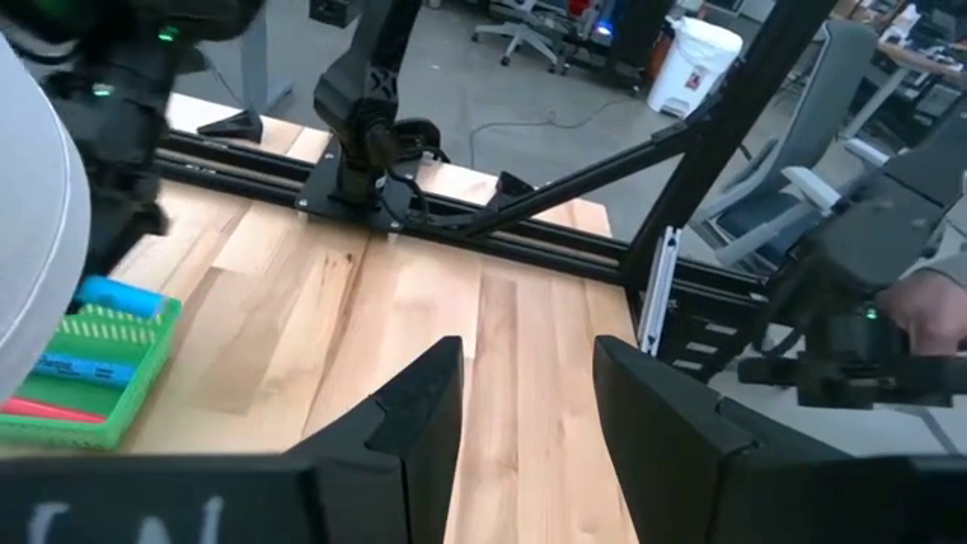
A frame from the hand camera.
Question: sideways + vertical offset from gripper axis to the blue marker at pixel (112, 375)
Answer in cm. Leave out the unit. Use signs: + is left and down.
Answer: (29.8, 14.2)

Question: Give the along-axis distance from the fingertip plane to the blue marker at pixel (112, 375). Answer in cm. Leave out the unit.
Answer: 22.5

